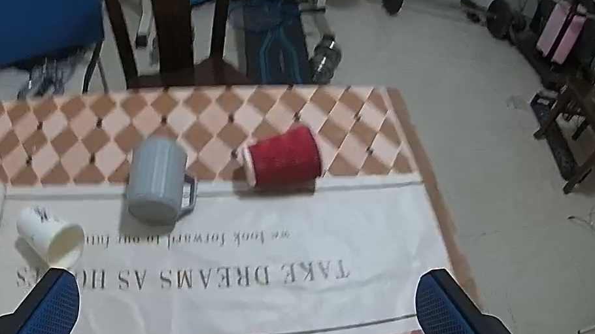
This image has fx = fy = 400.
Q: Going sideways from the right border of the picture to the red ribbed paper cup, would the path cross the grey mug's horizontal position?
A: no
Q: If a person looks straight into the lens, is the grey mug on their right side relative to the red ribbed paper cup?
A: yes
